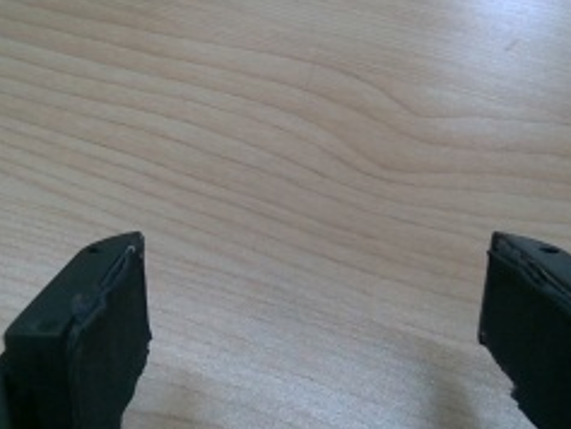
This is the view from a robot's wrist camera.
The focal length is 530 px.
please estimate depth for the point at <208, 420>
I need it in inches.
4.4
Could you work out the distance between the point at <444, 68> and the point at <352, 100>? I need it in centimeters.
3.5
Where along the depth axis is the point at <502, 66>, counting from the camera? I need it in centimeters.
17.9
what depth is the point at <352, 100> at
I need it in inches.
6.7
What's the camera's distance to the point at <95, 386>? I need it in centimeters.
6.9
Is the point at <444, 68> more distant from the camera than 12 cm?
yes
